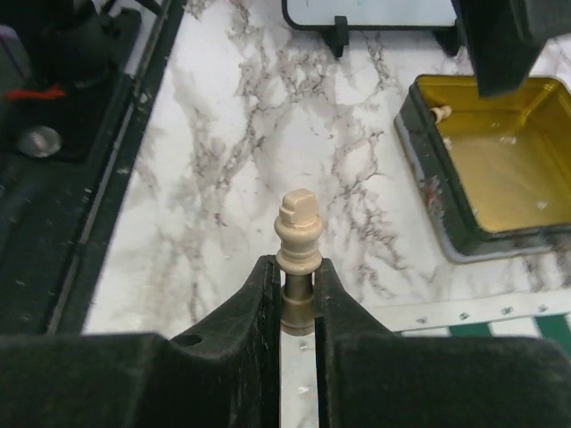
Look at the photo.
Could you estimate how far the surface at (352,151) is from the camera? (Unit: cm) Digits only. 36.7
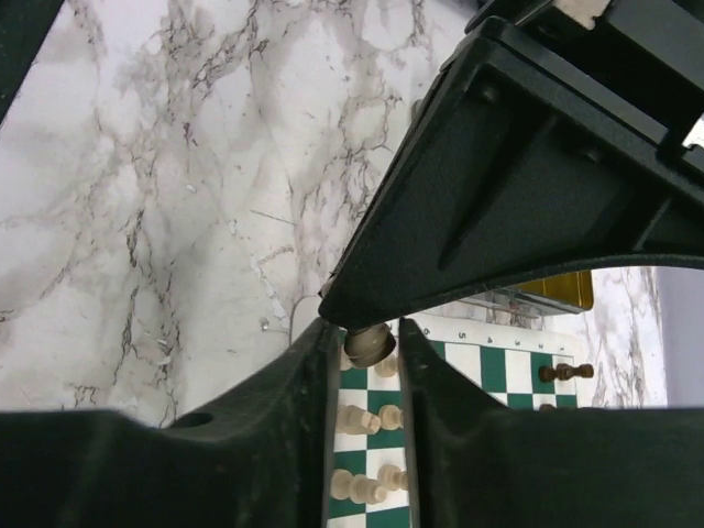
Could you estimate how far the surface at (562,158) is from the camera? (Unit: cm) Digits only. 11.7
